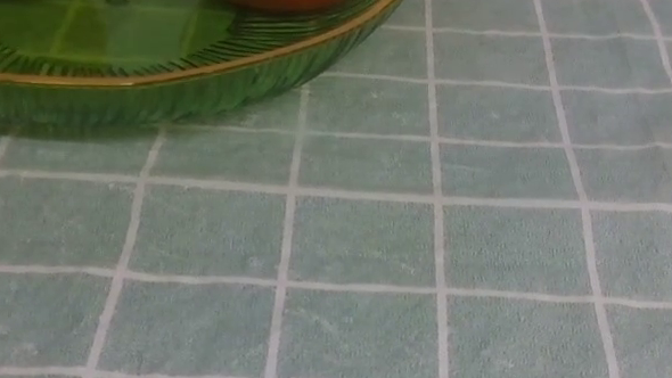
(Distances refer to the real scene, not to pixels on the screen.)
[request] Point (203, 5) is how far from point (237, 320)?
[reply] 18.4 cm
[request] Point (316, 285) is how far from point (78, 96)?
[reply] 9.6 cm
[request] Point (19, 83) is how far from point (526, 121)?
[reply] 17.6 cm
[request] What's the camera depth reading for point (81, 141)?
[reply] 35.9 cm
